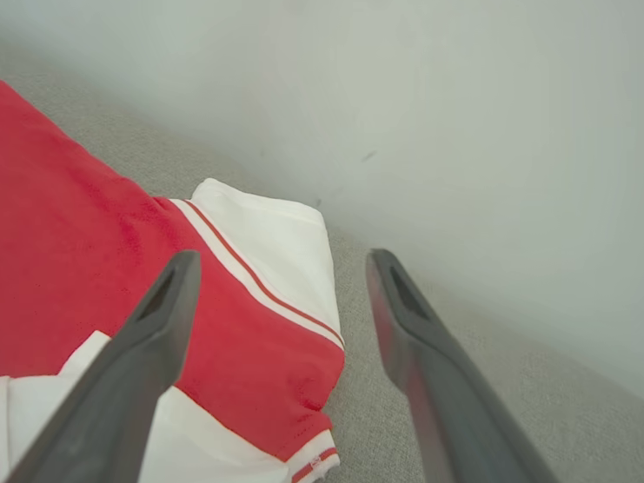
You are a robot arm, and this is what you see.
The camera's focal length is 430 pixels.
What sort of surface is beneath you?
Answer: A plain grey, speckled surface
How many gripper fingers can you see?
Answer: Two
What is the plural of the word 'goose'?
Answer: The plural of 'goose' is 'geese'.
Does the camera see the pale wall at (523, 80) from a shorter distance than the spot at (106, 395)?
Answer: No.
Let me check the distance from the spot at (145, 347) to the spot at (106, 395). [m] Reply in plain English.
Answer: Best guess: 0.011 metres.
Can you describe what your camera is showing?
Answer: A red and white piece of fabric with striped trim lies crumpled between and beside my gripper fingers, near a pale wall.
